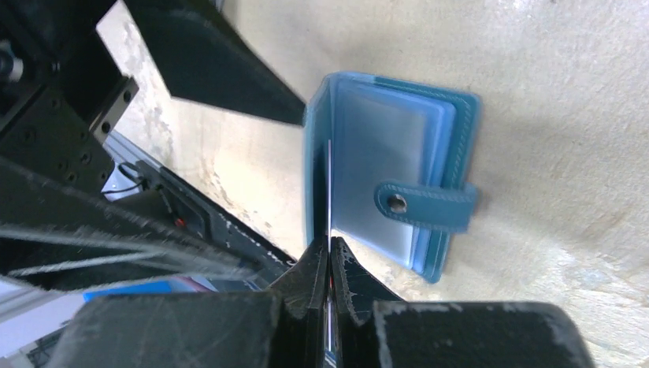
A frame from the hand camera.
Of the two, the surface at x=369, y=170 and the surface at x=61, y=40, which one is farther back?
The surface at x=369, y=170, by depth.

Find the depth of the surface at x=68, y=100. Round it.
Somewhere near 14 centimeters.

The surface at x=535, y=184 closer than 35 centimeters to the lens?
Yes

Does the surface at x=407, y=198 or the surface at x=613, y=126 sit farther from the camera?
The farther one is the surface at x=407, y=198.

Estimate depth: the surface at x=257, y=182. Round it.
The depth is 30 centimeters.

